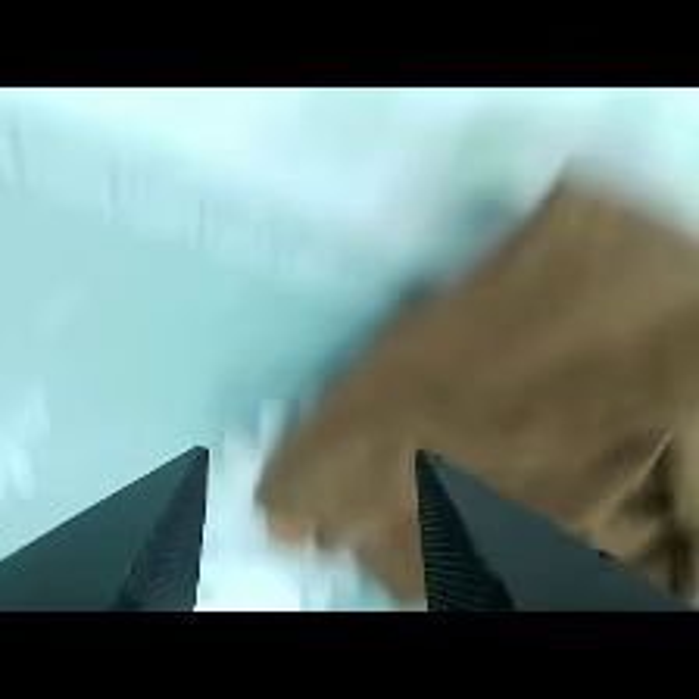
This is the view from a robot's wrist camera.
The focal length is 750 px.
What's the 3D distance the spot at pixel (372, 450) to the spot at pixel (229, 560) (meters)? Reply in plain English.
From the spot at pixel (372, 450) to the spot at pixel (229, 560) it is 0.083m.
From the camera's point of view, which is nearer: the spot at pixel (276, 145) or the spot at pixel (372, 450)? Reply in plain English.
Between the spot at pixel (276, 145) and the spot at pixel (372, 450), the one that comes first in depth is the spot at pixel (276, 145).
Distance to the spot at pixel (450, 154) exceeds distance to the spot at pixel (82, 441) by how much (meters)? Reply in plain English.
Subtracting the depth of the spot at pixel (82, 441) from that of the spot at pixel (450, 154) gives 0.064m.
